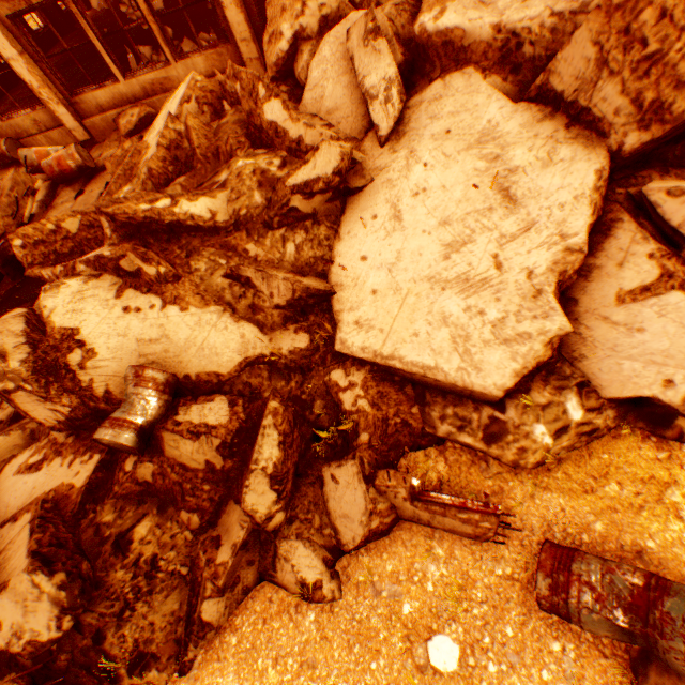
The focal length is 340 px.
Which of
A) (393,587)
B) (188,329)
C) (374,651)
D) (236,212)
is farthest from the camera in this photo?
(236,212)

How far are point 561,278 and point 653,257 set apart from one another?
84cm

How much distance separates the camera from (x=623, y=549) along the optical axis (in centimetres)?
293

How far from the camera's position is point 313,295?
4.15m

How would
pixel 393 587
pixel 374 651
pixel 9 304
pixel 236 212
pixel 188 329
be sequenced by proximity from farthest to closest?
pixel 9 304
pixel 236 212
pixel 188 329
pixel 393 587
pixel 374 651

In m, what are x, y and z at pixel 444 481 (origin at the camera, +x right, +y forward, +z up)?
(1.09, 3.67, -1.48)

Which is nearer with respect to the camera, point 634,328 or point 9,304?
point 634,328

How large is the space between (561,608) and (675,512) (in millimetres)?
1280

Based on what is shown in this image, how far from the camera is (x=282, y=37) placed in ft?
18.5

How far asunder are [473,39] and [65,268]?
597cm

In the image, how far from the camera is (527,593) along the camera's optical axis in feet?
10.1

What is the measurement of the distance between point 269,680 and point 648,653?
3024mm

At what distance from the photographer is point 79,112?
8.66m

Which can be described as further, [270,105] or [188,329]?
[270,105]

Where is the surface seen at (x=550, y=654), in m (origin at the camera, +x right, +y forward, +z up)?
(1.72, 2.84, -2.58)

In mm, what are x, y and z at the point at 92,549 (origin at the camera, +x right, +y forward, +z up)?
(-2431, 3332, -2015)

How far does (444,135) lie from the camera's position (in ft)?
13.9

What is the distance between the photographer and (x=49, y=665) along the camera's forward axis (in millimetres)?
3189

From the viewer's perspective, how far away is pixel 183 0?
12438 millimetres

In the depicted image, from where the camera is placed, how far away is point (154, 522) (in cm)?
368

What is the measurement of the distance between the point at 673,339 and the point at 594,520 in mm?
1763

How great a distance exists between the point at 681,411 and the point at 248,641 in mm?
4435

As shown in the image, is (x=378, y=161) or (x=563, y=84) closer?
(x=563, y=84)
